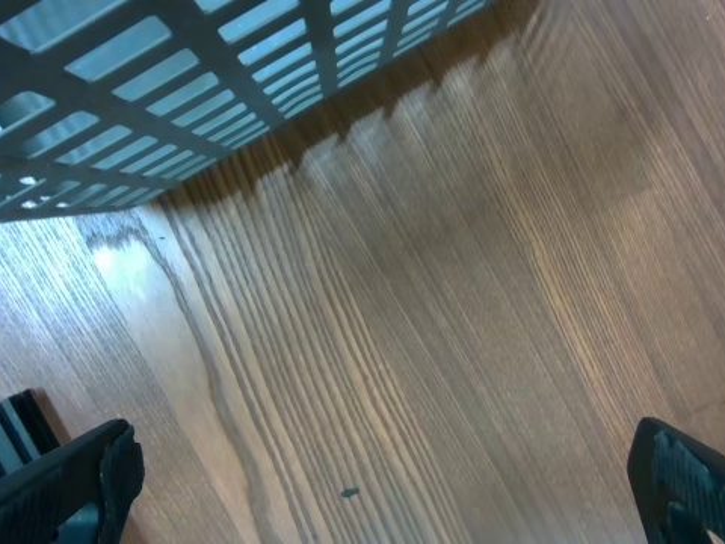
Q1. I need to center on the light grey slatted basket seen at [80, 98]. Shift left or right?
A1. left

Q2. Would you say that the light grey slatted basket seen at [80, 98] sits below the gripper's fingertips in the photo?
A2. no

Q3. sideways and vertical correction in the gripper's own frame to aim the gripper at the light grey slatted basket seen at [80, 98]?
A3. 8.6 cm left and 5.6 cm up

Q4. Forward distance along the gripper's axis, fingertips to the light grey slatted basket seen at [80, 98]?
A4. 7.4 cm

